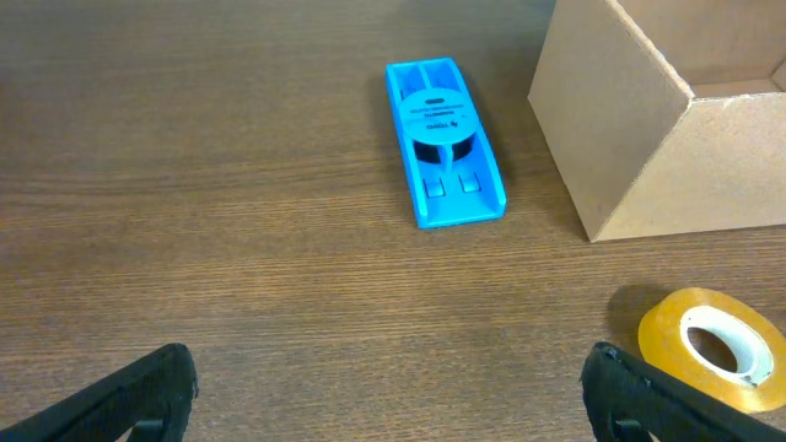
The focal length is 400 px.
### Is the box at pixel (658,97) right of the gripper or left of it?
right

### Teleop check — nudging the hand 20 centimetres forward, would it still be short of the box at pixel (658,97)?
no

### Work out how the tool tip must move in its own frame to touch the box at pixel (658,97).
right 11.2 centimetres, then up 4.6 centimetres, then forward 10.1 centimetres

